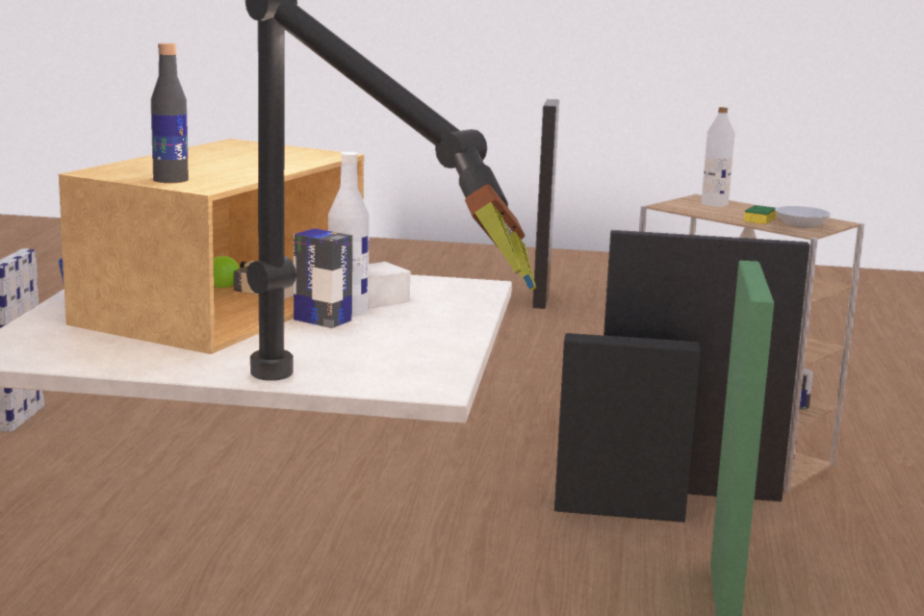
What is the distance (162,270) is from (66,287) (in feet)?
0.72

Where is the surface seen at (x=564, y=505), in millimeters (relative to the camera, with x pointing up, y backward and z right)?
(-578, -3881, 300)

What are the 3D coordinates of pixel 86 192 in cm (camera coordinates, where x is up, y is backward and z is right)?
(19.7, -227.8, -64.5)

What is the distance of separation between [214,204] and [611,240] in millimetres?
1484

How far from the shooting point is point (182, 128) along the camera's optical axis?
224.1 cm

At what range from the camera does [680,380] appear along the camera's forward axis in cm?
373.3

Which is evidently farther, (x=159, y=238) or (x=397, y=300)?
(x=397, y=300)

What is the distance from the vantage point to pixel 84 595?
3321 mm

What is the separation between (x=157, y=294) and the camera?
7.414 ft

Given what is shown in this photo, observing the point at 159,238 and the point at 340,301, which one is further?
the point at 340,301

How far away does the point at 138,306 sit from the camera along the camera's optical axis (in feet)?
7.50

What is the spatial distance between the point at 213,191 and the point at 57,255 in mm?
4678

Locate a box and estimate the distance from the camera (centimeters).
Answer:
(322, 277), 238.8 centimeters

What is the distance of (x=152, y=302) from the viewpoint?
7.444 feet

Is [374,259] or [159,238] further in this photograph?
[374,259]

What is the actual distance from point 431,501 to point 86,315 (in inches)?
69.98

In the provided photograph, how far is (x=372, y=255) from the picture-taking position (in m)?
6.82

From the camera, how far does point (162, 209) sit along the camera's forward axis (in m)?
2.21
